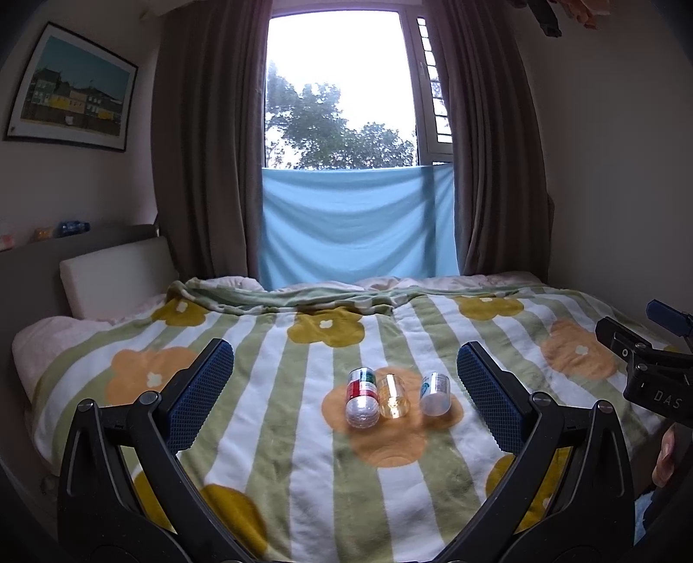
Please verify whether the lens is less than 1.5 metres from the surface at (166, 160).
yes
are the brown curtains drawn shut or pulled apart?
pulled apart
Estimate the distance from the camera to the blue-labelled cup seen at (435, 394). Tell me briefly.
Estimated at 0.426 metres.
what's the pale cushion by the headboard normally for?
resting your head or back
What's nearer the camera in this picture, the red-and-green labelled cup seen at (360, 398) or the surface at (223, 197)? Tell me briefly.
Closer: the red-and-green labelled cup seen at (360, 398)
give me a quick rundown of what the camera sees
A bedroom with a bed under a striped, flower-patterned cover, and three small containers lying together on it. Behind the bed is a window with a light blue cloth over its lower part, and a framed picture hangs on the left wall. Two black gripper fingers with blue pads reach in from the bottom.
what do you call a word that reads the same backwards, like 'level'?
It's called a palindrome.
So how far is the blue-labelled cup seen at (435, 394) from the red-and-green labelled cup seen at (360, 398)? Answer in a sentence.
It comes to 0.137 metres.
